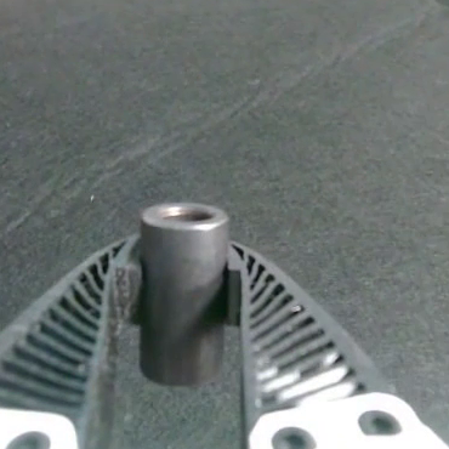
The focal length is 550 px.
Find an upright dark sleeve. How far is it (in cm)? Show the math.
Position in the image: (183, 266)
Endpoints: (139, 293), (226, 296)
Size in pixels = sqrt((226 - 139)^2 + (296 - 293)^2) = 87 px
True size ≈ 1.9 cm
Depth = focal length * true size / size in pixels = 550 * 1.9 / 87 = 12.0 cm
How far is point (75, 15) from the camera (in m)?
0.37
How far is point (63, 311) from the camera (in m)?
0.10
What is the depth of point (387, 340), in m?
0.24
